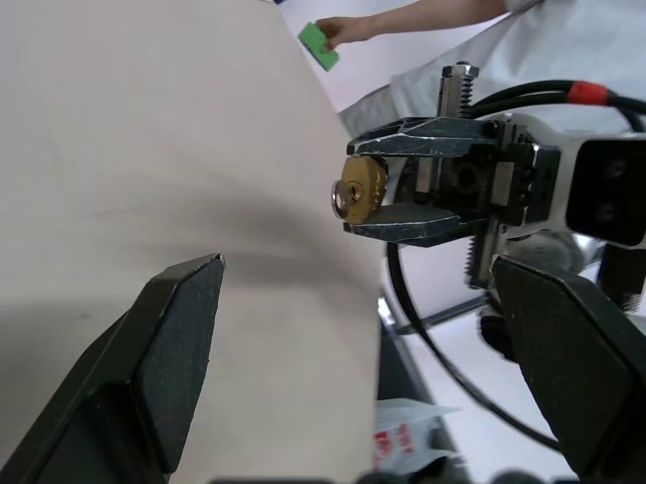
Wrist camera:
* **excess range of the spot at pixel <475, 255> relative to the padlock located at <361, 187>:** 1.5 inches
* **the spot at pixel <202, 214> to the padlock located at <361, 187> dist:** 3.8 inches
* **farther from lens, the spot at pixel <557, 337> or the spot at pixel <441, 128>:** The spot at pixel <441, 128>
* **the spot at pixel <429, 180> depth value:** 6.7 inches
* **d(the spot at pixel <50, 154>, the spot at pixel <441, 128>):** 5.5 inches
